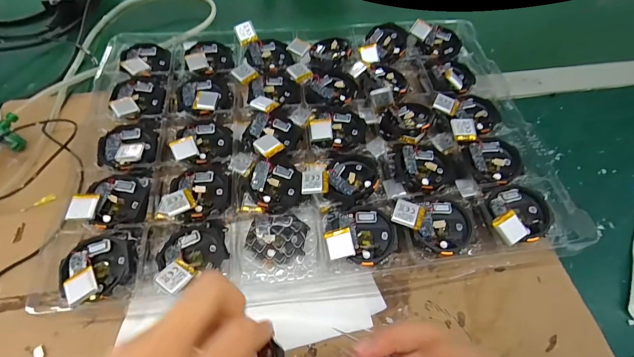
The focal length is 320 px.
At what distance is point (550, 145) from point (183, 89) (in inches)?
15.95

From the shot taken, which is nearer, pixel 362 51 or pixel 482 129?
pixel 482 129

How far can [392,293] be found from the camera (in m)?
0.271

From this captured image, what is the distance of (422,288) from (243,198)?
0.175 meters

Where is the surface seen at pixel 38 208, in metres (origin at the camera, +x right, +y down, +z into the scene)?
(-0.270, 0.030, 0.310)

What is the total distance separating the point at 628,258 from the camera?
28.8 cm

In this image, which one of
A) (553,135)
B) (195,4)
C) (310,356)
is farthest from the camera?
(195,4)

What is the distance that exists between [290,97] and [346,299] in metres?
0.217

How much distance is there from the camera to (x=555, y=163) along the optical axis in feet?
1.128

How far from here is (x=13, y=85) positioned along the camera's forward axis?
0.469m

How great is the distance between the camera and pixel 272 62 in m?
0.375

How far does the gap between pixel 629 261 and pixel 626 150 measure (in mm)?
137

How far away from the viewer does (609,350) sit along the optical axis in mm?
246

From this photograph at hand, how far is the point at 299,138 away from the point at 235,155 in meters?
0.065

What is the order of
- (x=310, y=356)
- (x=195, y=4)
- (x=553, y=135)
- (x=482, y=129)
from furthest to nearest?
1. (x=195, y=4)
2. (x=553, y=135)
3. (x=482, y=129)
4. (x=310, y=356)

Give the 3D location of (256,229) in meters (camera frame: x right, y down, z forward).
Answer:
(-0.054, 0.045, 0.285)

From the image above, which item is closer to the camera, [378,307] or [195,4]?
[378,307]

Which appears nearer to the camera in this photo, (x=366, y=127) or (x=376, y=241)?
(x=376, y=241)

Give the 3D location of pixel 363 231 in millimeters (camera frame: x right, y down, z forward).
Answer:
(39, 45, 269)

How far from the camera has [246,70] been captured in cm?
34.5

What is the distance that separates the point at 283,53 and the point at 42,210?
0.982ft

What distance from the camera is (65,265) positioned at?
0.243 metres

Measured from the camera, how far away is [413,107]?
0.340 m
